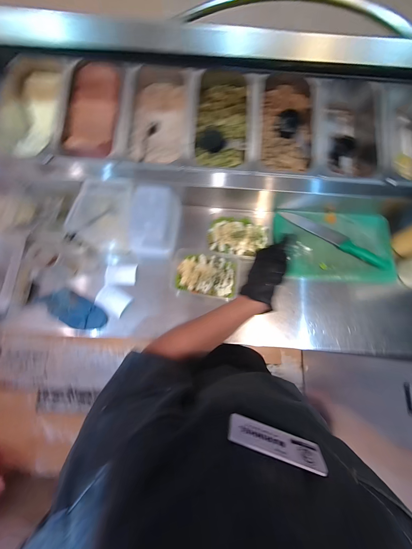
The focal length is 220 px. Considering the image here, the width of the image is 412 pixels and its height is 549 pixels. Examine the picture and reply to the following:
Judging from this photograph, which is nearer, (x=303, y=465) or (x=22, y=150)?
(x=303, y=465)

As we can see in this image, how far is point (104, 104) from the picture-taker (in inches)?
23.33

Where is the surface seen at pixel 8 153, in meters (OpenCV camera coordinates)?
(-0.544, -0.334, 0.617)

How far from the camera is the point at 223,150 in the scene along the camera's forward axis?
61.5 centimetres

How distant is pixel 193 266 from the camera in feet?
1.85

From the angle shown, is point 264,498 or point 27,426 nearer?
point 264,498

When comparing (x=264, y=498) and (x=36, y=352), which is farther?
(x=36, y=352)

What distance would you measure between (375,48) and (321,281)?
59.3 centimetres

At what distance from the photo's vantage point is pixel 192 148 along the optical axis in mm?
575

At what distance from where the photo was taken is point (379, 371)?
27.66 inches

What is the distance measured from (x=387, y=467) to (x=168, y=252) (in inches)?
35.33

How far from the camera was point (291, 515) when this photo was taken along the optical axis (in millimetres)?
148

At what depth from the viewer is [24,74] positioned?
0.60 m

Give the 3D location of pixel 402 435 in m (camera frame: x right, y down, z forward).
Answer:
(0.554, 0.454, 0.632)

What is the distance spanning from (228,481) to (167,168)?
0.60 metres

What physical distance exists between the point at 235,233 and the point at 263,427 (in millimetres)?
461

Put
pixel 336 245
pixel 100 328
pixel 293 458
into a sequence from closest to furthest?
1. pixel 293 458
2. pixel 100 328
3. pixel 336 245

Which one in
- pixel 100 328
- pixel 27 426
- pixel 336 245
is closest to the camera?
pixel 100 328

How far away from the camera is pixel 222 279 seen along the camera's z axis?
555 millimetres

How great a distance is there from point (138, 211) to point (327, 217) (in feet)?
1.72

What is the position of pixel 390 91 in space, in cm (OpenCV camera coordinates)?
(49.7, -49.2, 60.1)

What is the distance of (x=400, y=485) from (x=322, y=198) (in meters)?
0.82

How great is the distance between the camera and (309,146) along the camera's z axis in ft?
1.91
